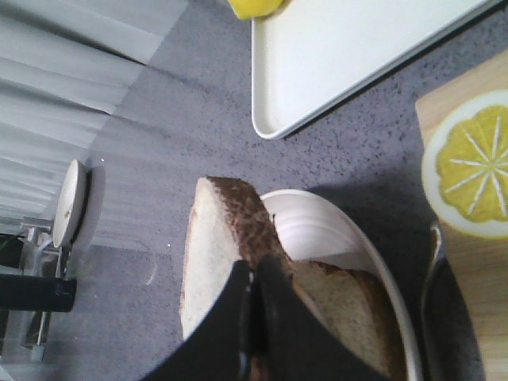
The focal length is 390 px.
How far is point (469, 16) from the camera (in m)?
0.195
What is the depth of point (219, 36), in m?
0.471
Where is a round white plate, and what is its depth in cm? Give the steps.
Location: (66, 202)
Edges: (61, 245), (80, 162)
Span in the image = sqrt((80 - 61)**2 + (245 - 162)**2) = 85 px
Actual span ~ 20.3 cm
Distance from the camera = focal length * actual span / span in the image = 390 * 20.3 / 85 = 93.1 cm
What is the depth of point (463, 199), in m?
0.161
